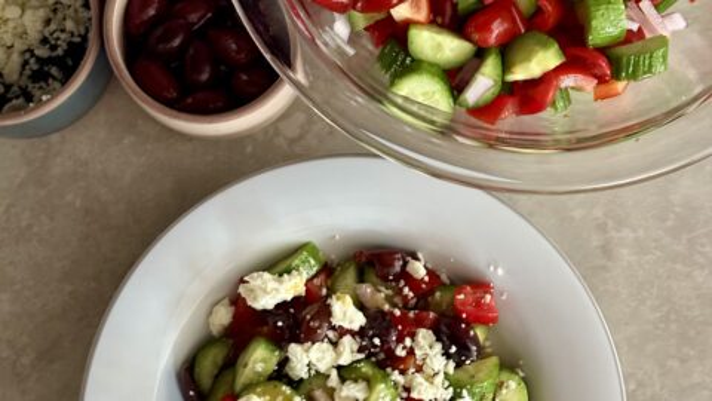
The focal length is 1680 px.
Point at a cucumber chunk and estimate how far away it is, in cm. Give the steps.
Position in the image: (640, 58)
Opposite edges: (611, 67), (666, 51)
Size in pixels = sqrt((666 - 611)^2 + (67 - 51)^2) = 57 px
True size: about 2.4 cm
Depth = focal length * true size / size in pixels = 1680 * 2.4 / 57 = 70.7 cm
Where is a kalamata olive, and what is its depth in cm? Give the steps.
Position in the image: (205, 101)
Opposite edges: (175, 106), (229, 98)
Size in pixels = sqrt((229 - 175)^2 + (106 - 98)^2) = 55 px
True size: about 2.6 cm
Depth = focal length * true size / size in pixels = 1680 * 2.6 / 55 = 79.4 cm
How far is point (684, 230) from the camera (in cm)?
86.5
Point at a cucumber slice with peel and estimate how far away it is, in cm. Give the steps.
Position in the image: (438, 46)
Opposite edges: (408, 36), (470, 57)
Size in pixels = sqrt((470 - 408)^2 + (57 - 36)^2) = 65 px
True size: about 2.8 cm
Depth = focal length * true size / size in pixels = 1680 * 2.8 / 65 = 72.4 cm
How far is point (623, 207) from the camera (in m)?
0.863
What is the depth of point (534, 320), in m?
0.836
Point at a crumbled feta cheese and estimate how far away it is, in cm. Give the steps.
Position in the image: (272, 288)
Opposite edges: (238, 291), (306, 281)
Size in pixels = sqrt((306 - 238)^2 + (291 - 281)^2) = 69 px
True size: about 3.4 cm
Depth = focal length * true size / size in pixels = 1680 * 3.4 / 69 = 82.8 cm
